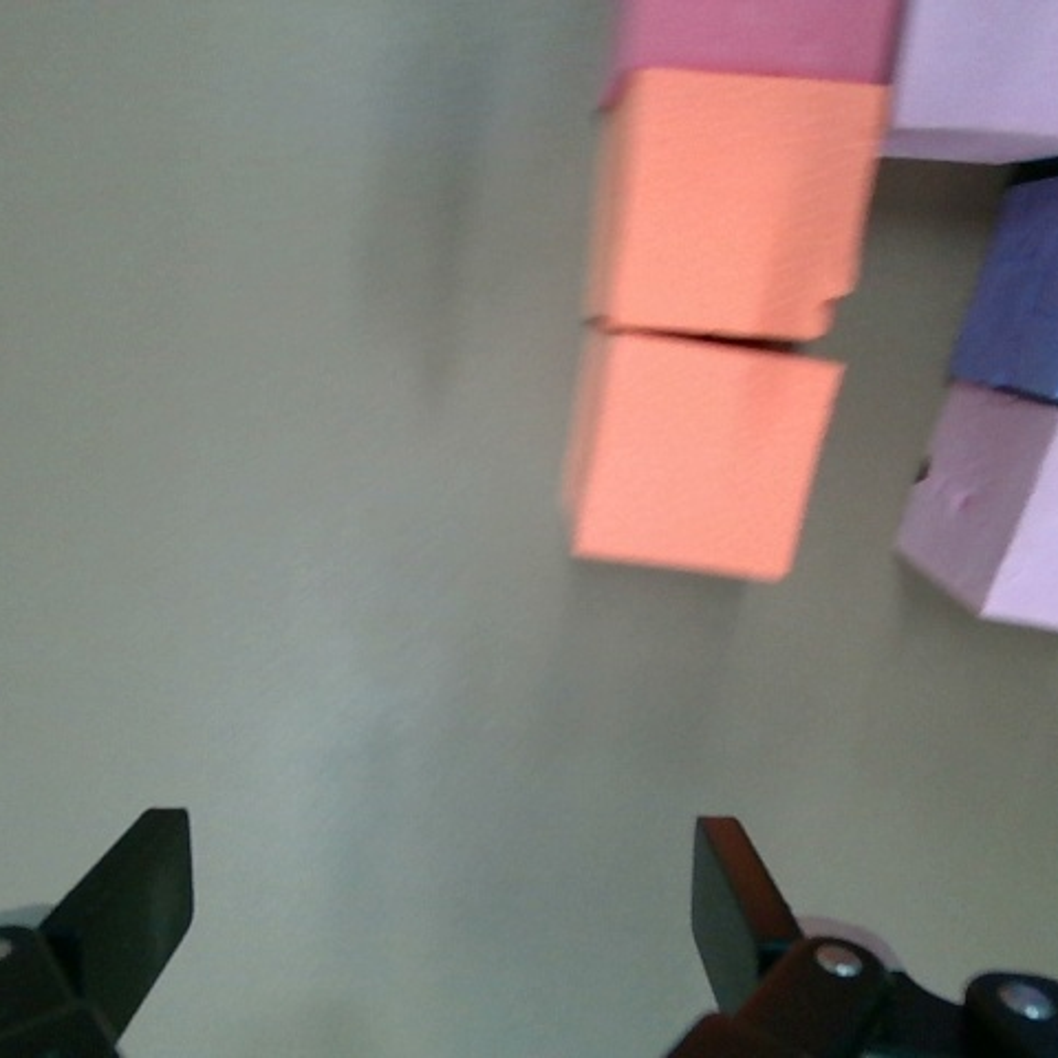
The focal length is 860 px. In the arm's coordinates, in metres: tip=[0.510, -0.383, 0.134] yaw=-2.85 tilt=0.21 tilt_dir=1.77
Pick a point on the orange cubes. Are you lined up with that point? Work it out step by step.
Orange cubes: at (695, 450)
Spot straight below the gripper: (476, 593)
Gap right in the picture ≈ 0.062 m
Gap up in the picture ≈ 0.063 m
Picture right, in the arm's axes = (cos(yaw), sin(yaw)) = (cos(-2.85), sin(-2.85)) = (-0.958, -0.287)
Picture up, in the arm's axes = (-sin(yaw), cos(yaw)) = (0.287, -0.958)
Move = gap right × picture right + gap up × picture up = 0.062 × (-0.958, -0.287) + 0.063 × (0.287, -0.958) = (-0.041, -0.078) m
Goal = tip + move = (0.510, -0.383) + (-0.041, -0.078) = (0.469, -0.461) m
Distance to move = √((-0.041)² + (-0.078)²) = 0.088 m
Lined up (within 0.02 m)? 0.088 ≥ 0.02, so no
